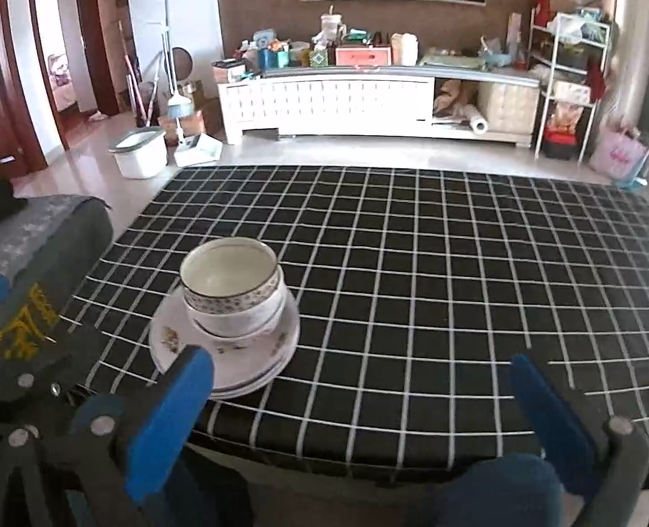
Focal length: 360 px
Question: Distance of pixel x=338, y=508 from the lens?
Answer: 562 millimeters

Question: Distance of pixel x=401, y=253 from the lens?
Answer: 531 millimeters

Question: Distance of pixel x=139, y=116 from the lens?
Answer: 2113 millimeters

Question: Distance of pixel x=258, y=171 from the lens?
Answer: 768 millimeters

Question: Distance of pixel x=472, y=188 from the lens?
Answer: 653 millimeters

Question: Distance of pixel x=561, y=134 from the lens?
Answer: 1516 millimeters

